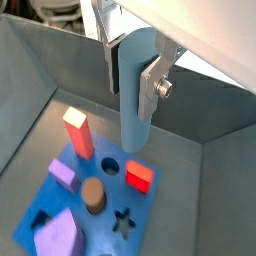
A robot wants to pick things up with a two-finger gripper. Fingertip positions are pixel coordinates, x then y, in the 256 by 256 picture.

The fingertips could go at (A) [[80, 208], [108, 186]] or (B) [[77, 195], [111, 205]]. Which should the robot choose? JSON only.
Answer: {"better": "B", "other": "blocked"}

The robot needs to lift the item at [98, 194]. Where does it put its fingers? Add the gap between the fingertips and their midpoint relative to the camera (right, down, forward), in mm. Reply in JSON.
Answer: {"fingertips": [[82, 179], [108, 216]], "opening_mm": 80, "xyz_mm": [-61, 105, 315]}

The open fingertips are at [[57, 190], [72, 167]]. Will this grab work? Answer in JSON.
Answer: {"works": true}

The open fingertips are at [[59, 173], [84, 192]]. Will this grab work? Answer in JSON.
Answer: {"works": false, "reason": "finger_hits_object"}

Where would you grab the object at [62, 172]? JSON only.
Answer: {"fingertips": [[59, 191], [72, 167]]}

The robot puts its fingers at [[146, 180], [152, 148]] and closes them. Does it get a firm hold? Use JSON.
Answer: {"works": false, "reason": "finger_hits_object"}

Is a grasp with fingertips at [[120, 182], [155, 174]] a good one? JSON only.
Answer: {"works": true}

